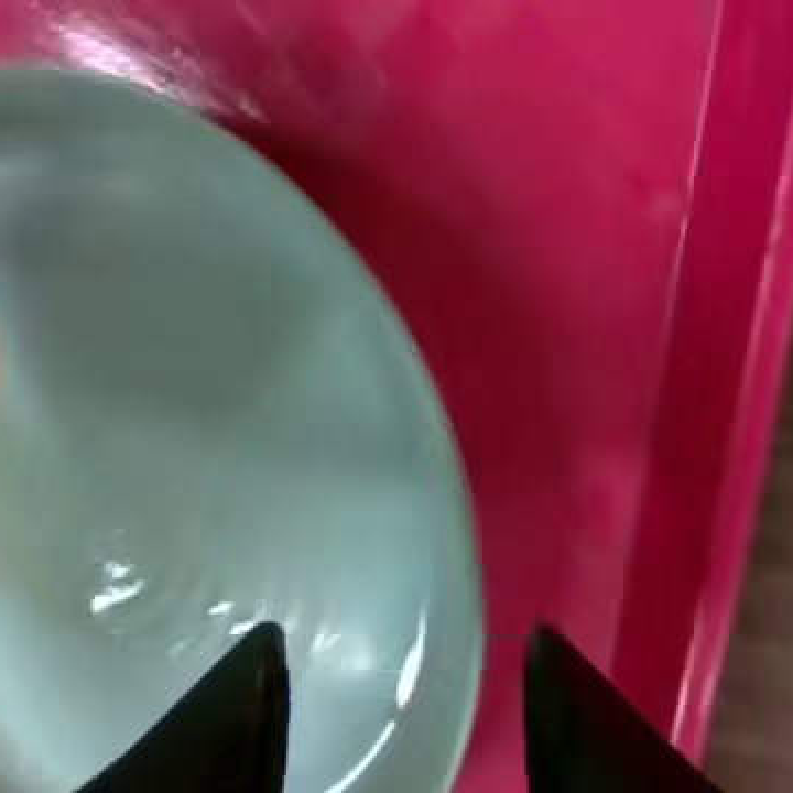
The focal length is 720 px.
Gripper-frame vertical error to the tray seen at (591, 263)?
Up 4.2 centimetres.
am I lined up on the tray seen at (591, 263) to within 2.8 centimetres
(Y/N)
N.
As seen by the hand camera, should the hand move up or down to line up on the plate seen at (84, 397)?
Up.
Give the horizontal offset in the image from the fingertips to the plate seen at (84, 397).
Left 6.3 centimetres.
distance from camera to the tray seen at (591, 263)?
Roughly 11.7 centimetres.
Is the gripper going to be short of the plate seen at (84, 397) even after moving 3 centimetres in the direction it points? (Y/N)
Y.
